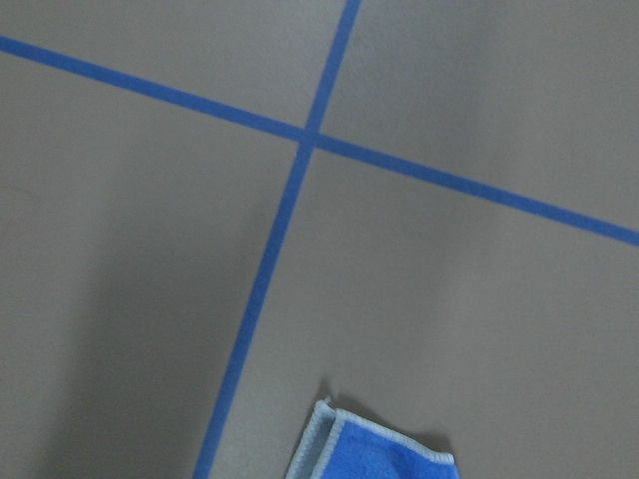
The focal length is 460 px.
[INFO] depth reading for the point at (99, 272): 300 mm.
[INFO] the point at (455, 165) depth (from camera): 318 mm.
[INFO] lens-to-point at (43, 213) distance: 300 mm.
